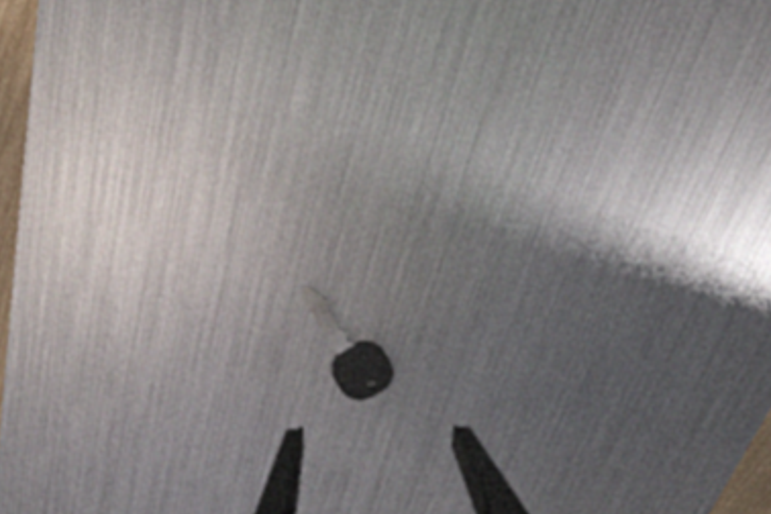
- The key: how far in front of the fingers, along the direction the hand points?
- 1.9 inches
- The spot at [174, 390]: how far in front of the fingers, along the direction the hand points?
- 2.0 inches
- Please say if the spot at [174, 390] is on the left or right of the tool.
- Left
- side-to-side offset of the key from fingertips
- Left: 0.3 inches
